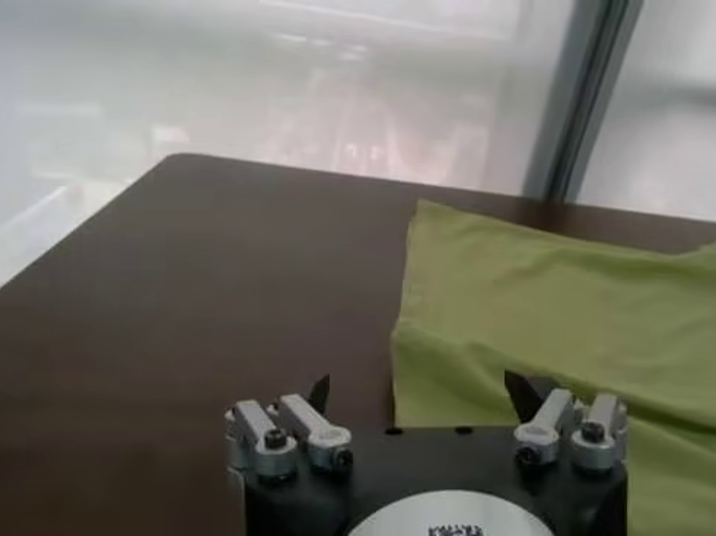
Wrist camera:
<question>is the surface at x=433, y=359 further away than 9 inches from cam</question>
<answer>yep</answer>
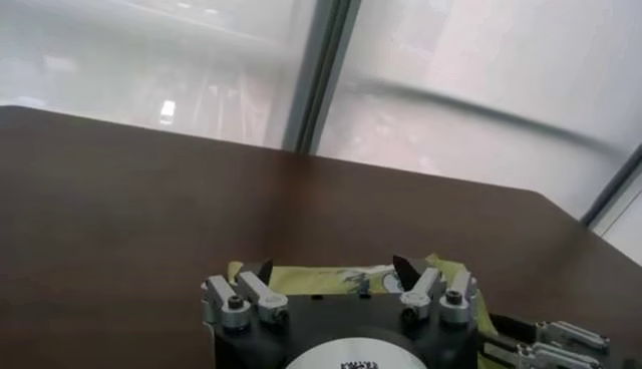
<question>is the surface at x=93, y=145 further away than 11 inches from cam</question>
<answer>yep</answer>
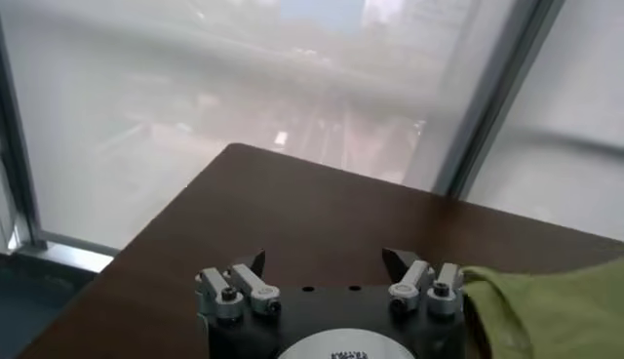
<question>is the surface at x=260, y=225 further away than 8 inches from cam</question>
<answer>yep</answer>
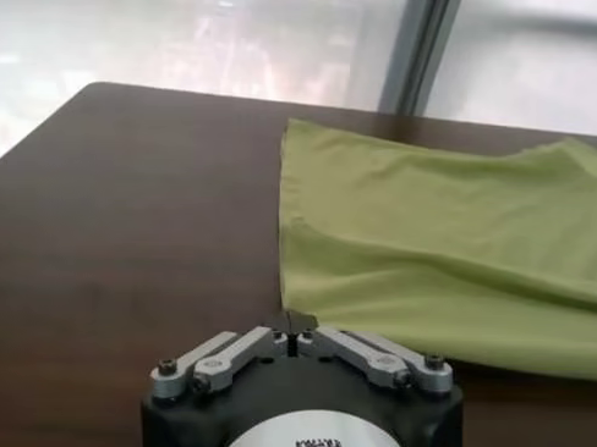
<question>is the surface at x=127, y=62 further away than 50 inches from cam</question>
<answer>nope</answer>
